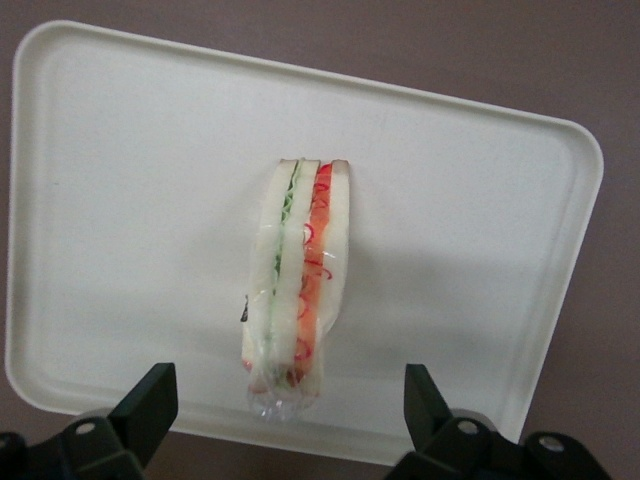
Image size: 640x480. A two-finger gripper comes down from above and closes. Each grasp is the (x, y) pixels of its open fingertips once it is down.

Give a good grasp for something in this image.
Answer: [[232, 283], [358, 298]]

